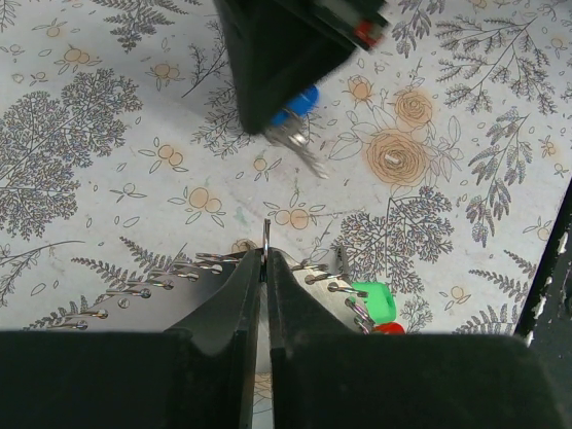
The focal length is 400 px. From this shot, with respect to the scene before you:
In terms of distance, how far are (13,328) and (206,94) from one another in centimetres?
17.5

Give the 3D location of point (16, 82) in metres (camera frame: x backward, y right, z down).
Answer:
(-0.244, -0.171, -0.084)

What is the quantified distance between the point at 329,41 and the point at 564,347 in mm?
215

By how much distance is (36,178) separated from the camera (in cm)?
22.6

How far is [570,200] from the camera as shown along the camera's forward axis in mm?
264

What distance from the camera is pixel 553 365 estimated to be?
0.749ft

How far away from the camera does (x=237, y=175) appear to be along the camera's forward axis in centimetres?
24.2

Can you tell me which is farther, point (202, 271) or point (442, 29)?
point (442, 29)

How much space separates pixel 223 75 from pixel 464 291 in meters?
0.20

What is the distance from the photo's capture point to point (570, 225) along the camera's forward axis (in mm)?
257

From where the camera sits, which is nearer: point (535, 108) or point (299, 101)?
point (299, 101)

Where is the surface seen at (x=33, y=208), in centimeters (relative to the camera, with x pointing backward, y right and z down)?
(-22.1, -14.4, -0.3)

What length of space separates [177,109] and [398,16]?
17.9 centimetres

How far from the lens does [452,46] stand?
0.965 ft

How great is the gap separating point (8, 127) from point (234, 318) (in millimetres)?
229

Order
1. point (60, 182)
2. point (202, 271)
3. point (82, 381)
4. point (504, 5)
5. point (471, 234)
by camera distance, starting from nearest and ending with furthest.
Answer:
1. point (82, 381)
2. point (202, 271)
3. point (60, 182)
4. point (471, 234)
5. point (504, 5)

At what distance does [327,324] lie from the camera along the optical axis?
0.08 meters

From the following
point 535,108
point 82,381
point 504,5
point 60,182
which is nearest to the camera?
point 82,381

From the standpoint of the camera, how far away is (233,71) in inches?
8.47

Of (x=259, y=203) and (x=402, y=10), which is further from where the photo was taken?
(x=402, y=10)

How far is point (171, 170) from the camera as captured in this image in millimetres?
238

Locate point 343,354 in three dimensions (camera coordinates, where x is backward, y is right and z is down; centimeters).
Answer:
(-3.4, 0.5, 1.2)

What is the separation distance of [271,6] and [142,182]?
122 mm
